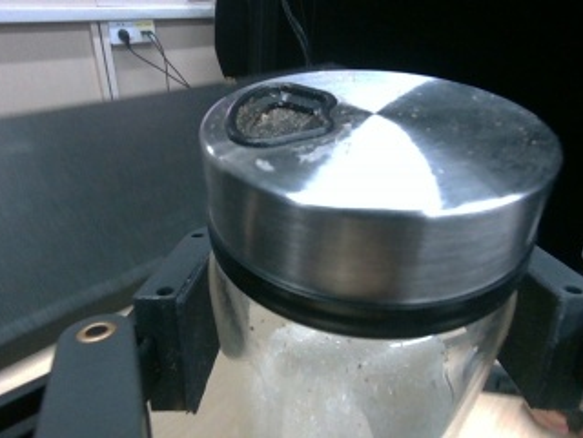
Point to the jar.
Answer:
[379, 194]

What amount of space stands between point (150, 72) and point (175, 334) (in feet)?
5.873

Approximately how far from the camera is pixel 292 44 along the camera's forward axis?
1457 millimetres

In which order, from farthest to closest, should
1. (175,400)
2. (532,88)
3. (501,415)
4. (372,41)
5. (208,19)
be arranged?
(208,19), (372,41), (532,88), (501,415), (175,400)

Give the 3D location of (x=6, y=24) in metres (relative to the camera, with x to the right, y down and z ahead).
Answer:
(-0.894, -0.611, 1.295)

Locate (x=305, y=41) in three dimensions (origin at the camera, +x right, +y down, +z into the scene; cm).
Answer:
(5.1, -63.7, 141.7)

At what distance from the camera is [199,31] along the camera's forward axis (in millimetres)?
1706

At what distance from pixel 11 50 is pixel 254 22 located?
0.790 meters

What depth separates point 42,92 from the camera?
1.443 metres

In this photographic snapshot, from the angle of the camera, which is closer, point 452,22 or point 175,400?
point 175,400

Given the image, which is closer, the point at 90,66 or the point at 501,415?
the point at 501,415

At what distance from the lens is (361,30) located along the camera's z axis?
1196 mm

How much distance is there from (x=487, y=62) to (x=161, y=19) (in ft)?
4.103

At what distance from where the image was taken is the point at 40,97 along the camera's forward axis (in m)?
1.448

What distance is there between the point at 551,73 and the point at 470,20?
23.8 cm

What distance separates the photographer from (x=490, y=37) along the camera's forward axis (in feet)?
2.894

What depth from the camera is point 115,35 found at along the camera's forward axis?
4.896 ft

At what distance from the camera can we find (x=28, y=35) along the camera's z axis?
52.88 inches
